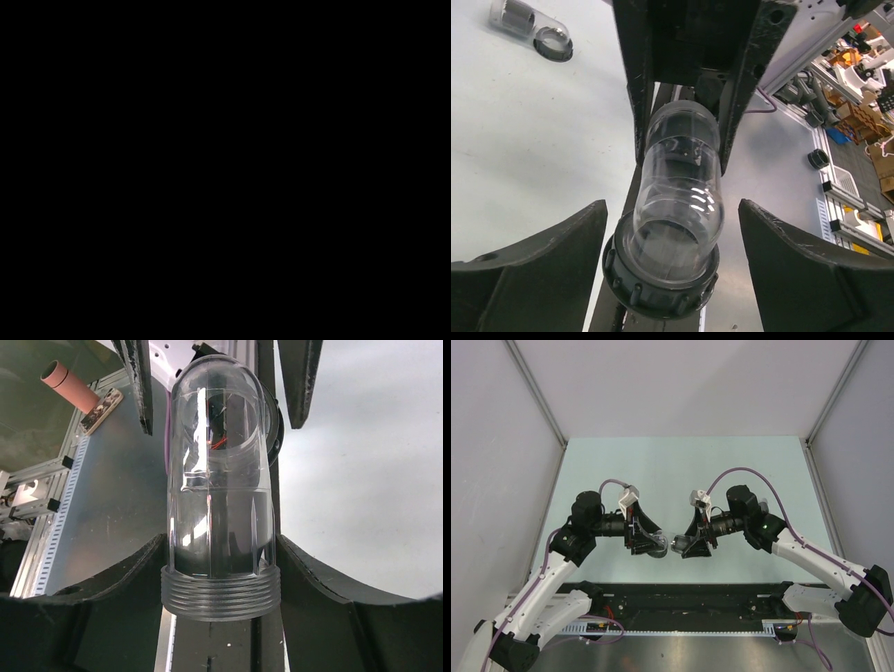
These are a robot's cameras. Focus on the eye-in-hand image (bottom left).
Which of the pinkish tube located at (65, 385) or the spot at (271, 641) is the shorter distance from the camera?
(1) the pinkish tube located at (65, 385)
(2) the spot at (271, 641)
(2)
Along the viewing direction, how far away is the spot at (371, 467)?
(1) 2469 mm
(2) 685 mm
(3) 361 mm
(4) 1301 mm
(3)
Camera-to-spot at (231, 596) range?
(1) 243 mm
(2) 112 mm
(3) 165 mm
(2)
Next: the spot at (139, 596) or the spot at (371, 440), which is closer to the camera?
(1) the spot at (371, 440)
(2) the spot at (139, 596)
(2)
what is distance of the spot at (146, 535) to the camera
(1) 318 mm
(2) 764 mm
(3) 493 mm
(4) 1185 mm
(3)
